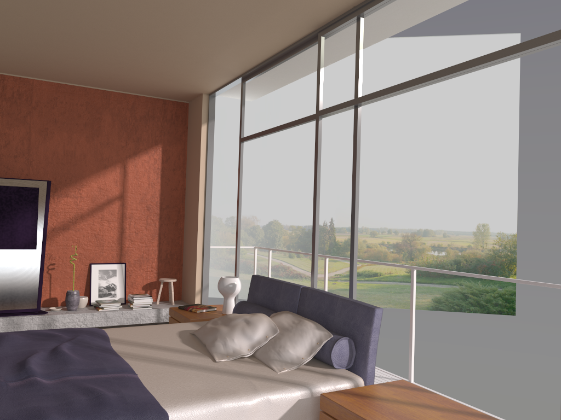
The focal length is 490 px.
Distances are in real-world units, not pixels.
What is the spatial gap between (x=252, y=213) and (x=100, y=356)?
68.6 feet

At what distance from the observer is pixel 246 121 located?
24.0 metres

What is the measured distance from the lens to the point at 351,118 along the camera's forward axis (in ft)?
75.8

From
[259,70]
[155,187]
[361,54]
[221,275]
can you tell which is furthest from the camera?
[221,275]

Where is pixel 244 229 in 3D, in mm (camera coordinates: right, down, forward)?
(-1762, 982, 23853)

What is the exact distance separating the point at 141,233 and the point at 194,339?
11.7 feet

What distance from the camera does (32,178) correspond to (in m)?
6.09

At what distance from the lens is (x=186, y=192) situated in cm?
701

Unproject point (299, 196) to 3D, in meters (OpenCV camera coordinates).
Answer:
(0.94, -0.67, 23.42)

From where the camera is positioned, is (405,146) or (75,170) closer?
(75,170)

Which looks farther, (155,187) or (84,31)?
(155,187)

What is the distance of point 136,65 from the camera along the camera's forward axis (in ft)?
18.0

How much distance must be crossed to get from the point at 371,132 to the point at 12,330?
19.6m

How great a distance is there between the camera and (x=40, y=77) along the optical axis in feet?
20.0

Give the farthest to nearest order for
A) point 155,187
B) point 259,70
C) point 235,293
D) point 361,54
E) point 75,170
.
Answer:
point 155,187
point 75,170
point 259,70
point 235,293
point 361,54

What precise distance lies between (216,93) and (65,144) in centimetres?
206

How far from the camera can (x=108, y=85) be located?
20.8 ft

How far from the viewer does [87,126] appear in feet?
21.0

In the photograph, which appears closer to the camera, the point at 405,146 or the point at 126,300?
the point at 126,300

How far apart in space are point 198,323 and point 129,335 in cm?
65

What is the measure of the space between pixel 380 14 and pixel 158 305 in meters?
4.57

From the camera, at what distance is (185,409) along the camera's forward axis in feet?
7.34

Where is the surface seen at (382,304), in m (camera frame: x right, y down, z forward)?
(4.74, 4.39, 22.56)
